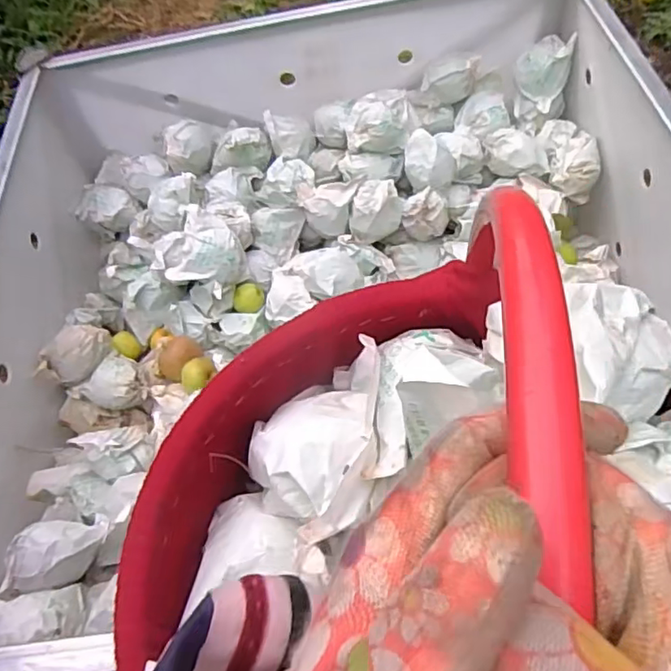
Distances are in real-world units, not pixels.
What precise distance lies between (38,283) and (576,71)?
1.054 meters

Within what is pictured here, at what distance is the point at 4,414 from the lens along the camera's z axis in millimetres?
830

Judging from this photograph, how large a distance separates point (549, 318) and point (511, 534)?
0.079 m

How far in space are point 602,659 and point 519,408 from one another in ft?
0.196

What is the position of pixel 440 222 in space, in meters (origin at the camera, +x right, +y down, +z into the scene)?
(0.190, -0.203, 1.045)

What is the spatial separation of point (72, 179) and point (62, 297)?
0.274m

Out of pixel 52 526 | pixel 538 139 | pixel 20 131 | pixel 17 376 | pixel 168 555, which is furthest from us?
pixel 538 139

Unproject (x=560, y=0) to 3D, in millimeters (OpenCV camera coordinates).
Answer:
(432, -642, 1108)

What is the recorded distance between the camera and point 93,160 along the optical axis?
4.063ft

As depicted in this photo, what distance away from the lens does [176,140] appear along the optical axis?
106.0 centimetres

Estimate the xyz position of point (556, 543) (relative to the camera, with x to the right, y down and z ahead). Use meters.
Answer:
(0.052, 0.048, 0.135)

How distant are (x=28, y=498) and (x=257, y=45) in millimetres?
895

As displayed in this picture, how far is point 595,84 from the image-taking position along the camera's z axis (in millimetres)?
1020

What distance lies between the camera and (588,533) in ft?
0.446

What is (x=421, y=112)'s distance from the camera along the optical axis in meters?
1.108

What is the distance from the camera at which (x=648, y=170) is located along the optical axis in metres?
0.887

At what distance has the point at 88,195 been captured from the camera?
1.136 metres

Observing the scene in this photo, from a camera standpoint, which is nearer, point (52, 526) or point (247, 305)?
point (52, 526)

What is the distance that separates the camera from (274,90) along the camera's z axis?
1.169 metres

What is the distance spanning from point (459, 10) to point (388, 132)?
0.302 metres

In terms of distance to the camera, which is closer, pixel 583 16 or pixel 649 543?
pixel 649 543

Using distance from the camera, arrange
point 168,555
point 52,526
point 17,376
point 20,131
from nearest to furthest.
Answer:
point 168,555, point 52,526, point 17,376, point 20,131

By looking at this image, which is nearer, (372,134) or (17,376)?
(17,376)
